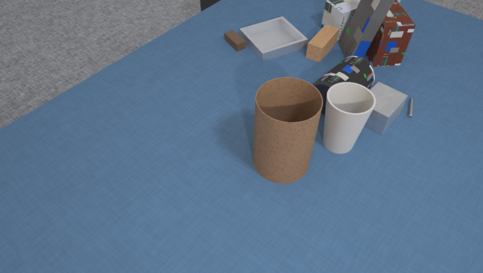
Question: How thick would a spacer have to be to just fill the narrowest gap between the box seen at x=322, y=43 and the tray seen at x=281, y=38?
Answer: Approx. 15 millimeters.

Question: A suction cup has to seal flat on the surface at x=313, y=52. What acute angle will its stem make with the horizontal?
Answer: Approx. 0 degrees.

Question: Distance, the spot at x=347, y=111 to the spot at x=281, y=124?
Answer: Approx. 188 millimeters.

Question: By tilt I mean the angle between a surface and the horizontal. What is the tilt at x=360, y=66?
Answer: Approx. 18 degrees.

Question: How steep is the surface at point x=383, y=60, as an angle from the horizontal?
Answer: Approx. 90 degrees.

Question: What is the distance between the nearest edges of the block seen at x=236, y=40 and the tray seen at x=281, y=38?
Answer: Approx. 8 millimeters.

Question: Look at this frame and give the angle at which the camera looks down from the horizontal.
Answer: Approx. 48 degrees.

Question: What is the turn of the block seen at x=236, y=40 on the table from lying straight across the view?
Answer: Approx. 58 degrees.

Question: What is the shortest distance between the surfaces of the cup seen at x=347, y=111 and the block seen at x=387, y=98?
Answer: Approx. 33 millimeters.

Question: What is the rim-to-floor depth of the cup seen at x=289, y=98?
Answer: Approx. 132 millimeters.

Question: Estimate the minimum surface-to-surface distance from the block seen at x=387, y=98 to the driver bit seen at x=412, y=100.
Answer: Approx. 14 millimeters.

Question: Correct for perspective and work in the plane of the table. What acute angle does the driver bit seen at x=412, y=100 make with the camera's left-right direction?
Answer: Approx. 70 degrees.

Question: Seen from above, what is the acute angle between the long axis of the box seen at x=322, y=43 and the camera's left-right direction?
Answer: Approx. 57 degrees.

